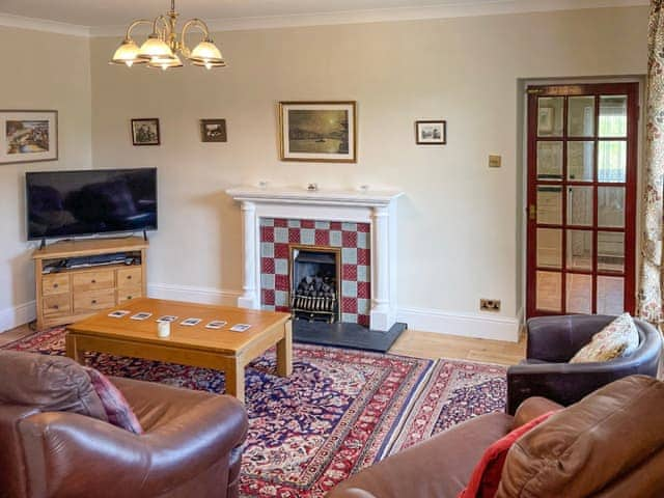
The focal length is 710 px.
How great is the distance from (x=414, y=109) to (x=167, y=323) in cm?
260

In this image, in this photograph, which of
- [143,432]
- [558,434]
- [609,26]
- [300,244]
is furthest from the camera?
[300,244]

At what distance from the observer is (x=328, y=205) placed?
571 centimetres

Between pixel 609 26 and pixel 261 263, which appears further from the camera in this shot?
pixel 261 263

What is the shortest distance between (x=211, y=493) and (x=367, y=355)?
2.50m

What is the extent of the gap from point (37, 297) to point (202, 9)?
2.68 meters

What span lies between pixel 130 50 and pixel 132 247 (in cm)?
281

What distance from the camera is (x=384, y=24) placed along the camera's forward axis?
552cm

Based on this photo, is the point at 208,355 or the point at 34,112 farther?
the point at 34,112

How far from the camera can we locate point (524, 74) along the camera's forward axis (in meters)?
5.20

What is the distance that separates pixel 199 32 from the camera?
619 centimetres

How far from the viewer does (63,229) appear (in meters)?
6.09

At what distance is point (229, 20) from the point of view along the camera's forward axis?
595 cm

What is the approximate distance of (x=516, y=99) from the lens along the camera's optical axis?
5246 mm

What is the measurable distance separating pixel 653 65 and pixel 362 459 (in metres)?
2.94

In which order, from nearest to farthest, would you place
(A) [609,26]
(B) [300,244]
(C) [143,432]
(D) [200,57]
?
1. (C) [143,432]
2. (D) [200,57]
3. (A) [609,26]
4. (B) [300,244]

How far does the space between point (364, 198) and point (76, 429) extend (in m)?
3.61

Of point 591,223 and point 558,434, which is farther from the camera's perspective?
point 591,223

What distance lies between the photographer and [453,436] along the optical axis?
8.86ft

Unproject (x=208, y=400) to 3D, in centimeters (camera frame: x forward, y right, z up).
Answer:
(289, -51, -62)

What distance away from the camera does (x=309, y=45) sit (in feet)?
19.0

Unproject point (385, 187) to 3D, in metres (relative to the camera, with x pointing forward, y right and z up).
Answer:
(5.73, 0.43, 0.50)

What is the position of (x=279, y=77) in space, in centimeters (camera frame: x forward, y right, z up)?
(593, -44, 144)
